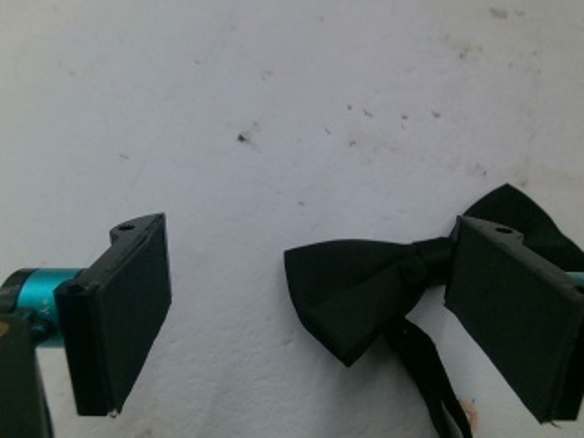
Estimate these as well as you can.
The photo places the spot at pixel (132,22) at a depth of 8.9in.
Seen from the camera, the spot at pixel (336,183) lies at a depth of 6.8in.
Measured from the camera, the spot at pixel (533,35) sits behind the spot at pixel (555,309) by 5.0in.
